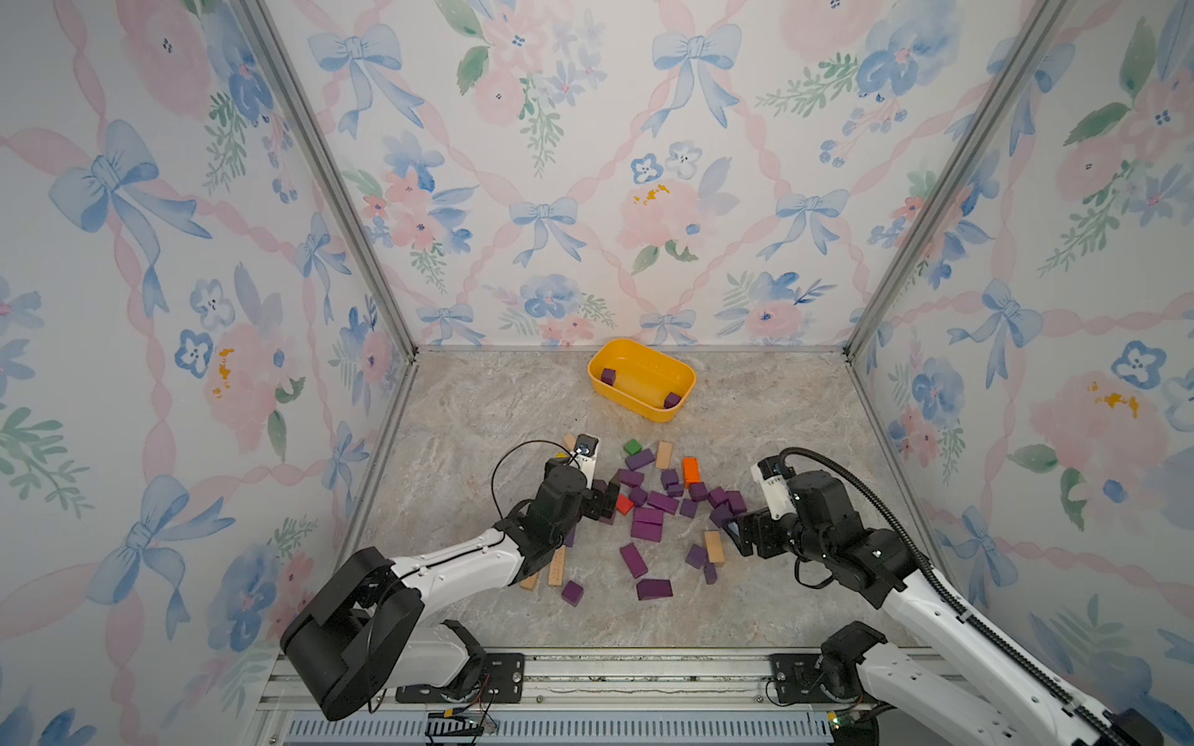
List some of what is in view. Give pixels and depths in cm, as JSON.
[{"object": "purple cube", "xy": [572, 592], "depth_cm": 82.5}, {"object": "purple large block", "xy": [645, 524], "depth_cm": 92.1}, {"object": "natural wood brick", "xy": [663, 455], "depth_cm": 102.4}, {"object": "orange brick", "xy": [691, 467], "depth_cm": 99.5}, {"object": "purple brick centre slanted", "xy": [658, 501], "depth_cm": 95.6}, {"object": "yellow plastic storage bin", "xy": [645, 375], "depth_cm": 116.6}]
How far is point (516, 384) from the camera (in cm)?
115.7
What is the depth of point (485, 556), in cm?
57.1
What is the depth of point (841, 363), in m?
1.213
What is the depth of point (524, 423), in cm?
108.2
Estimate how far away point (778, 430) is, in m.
1.078
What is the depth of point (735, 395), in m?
1.141
